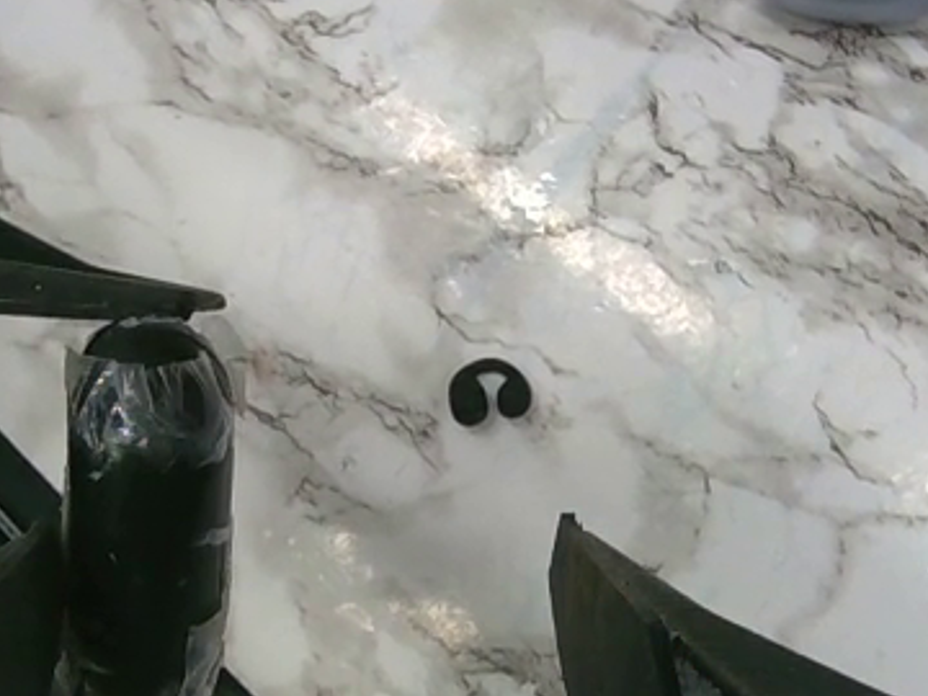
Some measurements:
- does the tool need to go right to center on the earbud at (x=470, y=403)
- yes
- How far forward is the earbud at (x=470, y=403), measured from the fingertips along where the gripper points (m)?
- About 0.138 meters along the axis.
